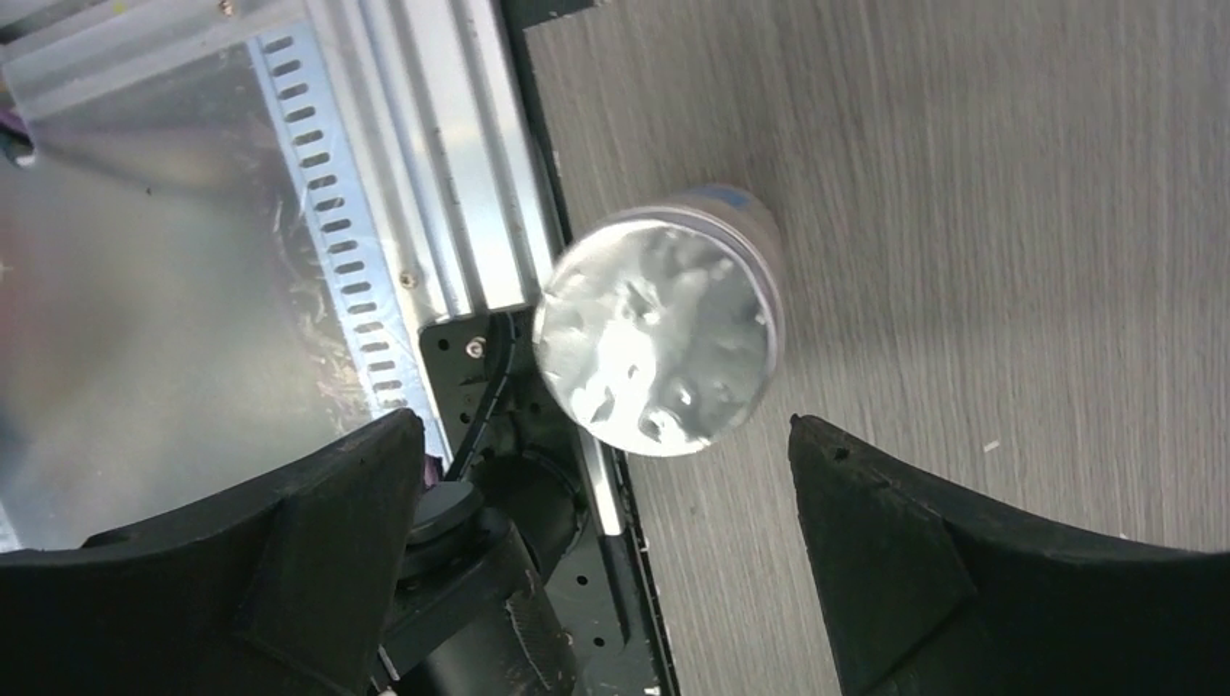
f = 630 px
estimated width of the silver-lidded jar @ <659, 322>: 58 millimeters
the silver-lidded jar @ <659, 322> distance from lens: 140 millimeters
